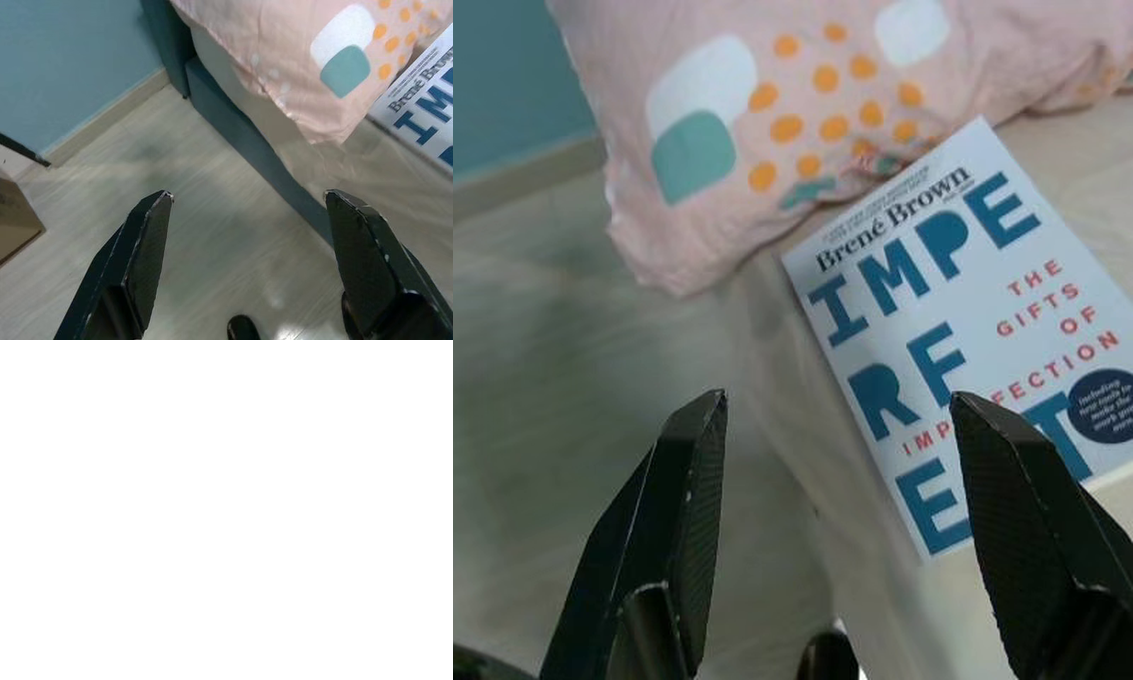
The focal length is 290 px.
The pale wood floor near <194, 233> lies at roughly 30 inches from the camera.
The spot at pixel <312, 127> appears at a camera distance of 13 inches.
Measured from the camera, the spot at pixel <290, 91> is 13 inches away.
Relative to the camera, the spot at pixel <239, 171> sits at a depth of 32 inches.
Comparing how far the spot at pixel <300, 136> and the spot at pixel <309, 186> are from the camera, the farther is the spot at pixel <309, 186>.
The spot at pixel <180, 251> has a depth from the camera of 29 inches.
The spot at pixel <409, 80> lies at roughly 14 inches from the camera.
